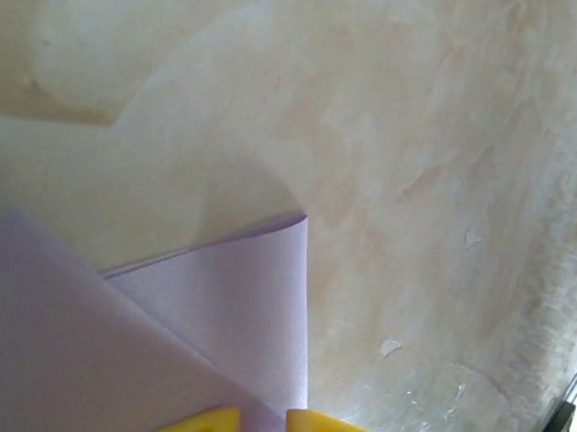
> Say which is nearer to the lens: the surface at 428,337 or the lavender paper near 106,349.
lavender paper near 106,349
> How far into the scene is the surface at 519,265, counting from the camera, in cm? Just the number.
22.1
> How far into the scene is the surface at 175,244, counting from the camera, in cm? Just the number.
7.4
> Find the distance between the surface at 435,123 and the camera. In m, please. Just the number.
0.129
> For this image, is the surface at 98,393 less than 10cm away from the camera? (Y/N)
Y
